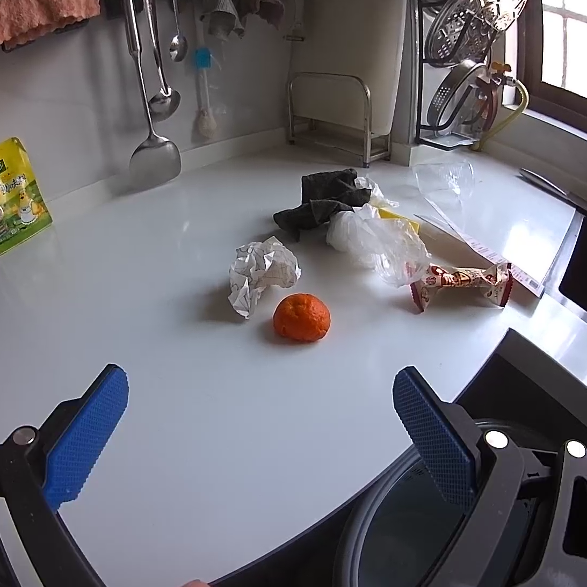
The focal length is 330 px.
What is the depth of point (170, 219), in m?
0.453
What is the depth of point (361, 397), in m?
0.218
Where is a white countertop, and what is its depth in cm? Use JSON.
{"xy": [165, 399], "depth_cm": 22.9}
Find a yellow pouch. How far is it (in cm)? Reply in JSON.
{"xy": [8, 197], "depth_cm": 42.6}
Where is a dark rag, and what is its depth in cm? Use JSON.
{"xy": [323, 203], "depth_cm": 34.3}
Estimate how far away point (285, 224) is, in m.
0.371
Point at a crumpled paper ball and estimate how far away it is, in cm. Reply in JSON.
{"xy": [261, 274], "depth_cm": 28.1}
